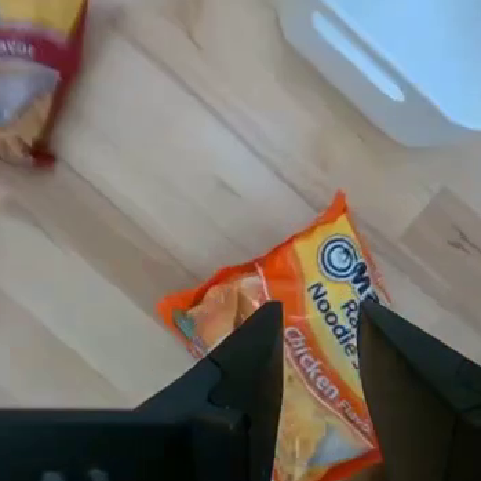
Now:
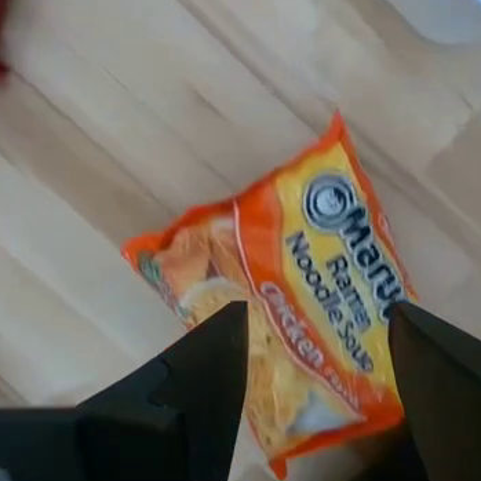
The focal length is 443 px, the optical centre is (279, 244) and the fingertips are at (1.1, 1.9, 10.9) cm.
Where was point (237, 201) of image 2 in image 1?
[260, 263]
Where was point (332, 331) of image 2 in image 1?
[348, 363]
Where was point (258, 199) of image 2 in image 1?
[279, 259]
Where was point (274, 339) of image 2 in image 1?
[295, 378]
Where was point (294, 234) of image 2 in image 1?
[313, 284]
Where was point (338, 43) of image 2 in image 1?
[332, 147]
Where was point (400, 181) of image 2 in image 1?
[382, 246]
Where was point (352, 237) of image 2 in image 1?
[358, 285]
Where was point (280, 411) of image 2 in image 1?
[301, 445]
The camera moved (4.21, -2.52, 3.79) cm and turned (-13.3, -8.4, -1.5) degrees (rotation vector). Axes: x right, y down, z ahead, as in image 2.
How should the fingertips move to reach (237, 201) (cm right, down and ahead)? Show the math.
Same point in image 1: (260, 263)
Lens distortion: small
Corrected for the turn = (260, 263) rotated by (13.3, 8.4, 1.5) degrees = (327, 159)
Disparity in x = 327 - 237 = 90 px
Pixels from centre = 327 - 279 = 48 px
Depth = (focal length * move right - pixels from centre * move ahead) / disparity = (443 * 4.21 - 48 * 3.79) / 90 = (1865.03 - 181.92) / 90 = 1683.11 / 90 = 18.7 cm
Right of the camera = (x - centre x) * depth / focal length = (237 - 279) * 18.7 / 443 = -1.8 cm
Down from the camera = (y - centre y) * depth / focal length = (201 - 244) * 18.7 / 443 = -1.8 cm
From the fingertips = (right, down, depth) - fingertips = (-1.8, -1.8, 18.7) - (1.1, 1.9, 10.9) = (-2.9, -3.7, 7.8) cm
Would closing now pinch that exact spot? no
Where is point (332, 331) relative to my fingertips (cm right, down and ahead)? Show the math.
Same point in image 1: (348, 363)
Lens distortion: small
Corrected for the turn = (348, 363) rotated by (13.3, 8.4, 1.5) degrees = (411, 262)
Disparity in x = 411 - 332 = 79 px
Pixels from centre = 411 - 279 = 132 px
Depth = (focal length * move right - pixels from centre * move ahead) / disparity = (443 * 4.21 - 132 * 3.79) / 79 = (1865.03 - 500.28) / 79 = 1364.75 / 79 = 17.3 cm
Right of the camera = (x - centre x) * depth / focal length = (332 - 279) * 17.3 / 443 = 2.1 cm
Down from the camera = (y - centre y) * depth / focal length = (331 - 244) * 17.3 / 443 = 3.4 cm
From the fingertips = (right, down, depth) - fingertips = (2.1, 3.4, 17.3) - (1.1, 1.9, 10.9) = (1.0, 1.5, 6.4) cm
Would closing now pinch that exact spot? no
